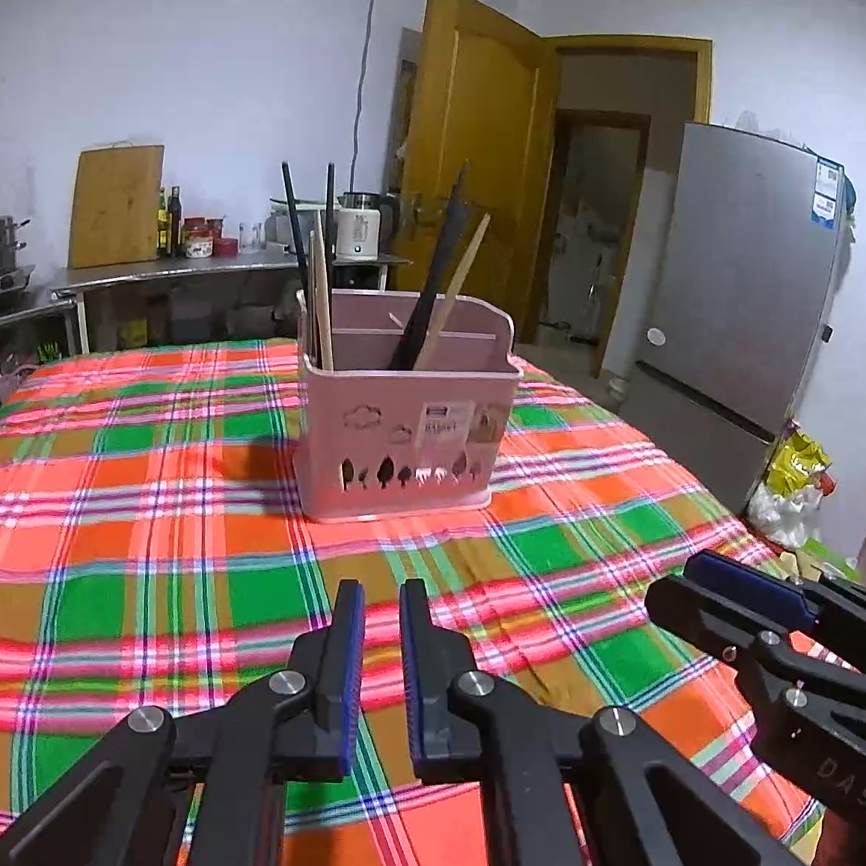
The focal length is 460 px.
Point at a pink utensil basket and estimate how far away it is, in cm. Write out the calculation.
Position in the image: (385, 445)
Endpoints: (300, 404), (510, 410)
Apparent span = sqrt((510 - 300)^2 + (410 - 404)^2) = 210 px
Actual span ≈ 14.2 cm
Distance = focal length * actual span / apparent span = 460 * 14.2 / 210 = 31.1 cm
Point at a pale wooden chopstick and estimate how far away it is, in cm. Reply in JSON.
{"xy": [435, 333], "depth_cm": 30.4}
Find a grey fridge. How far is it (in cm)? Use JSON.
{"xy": [742, 300], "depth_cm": 85.1}
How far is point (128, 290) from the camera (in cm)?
130.1
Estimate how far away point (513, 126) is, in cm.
151.9
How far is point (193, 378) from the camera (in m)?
0.489
